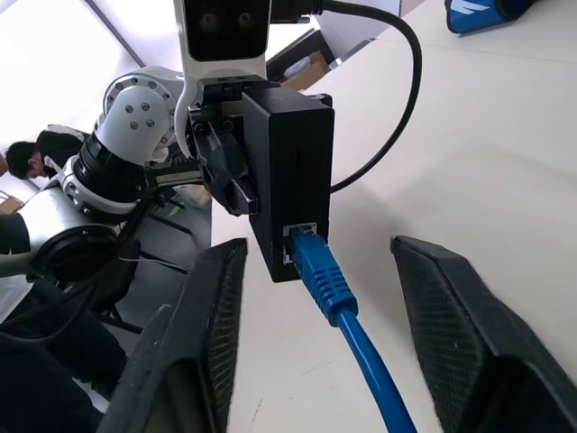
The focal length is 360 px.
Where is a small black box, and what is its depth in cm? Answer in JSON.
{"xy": [289, 126], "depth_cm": 11.9}
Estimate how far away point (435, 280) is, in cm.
7.4
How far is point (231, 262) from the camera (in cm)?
8.2
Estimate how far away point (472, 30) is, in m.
0.43
